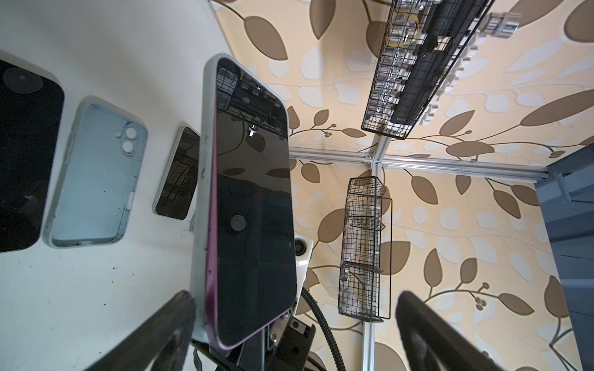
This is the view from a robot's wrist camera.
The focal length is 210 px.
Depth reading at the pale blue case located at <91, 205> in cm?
Maybe 23.8 centimeters.
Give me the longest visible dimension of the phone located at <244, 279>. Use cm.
Around 14.6 centimeters, longest side.
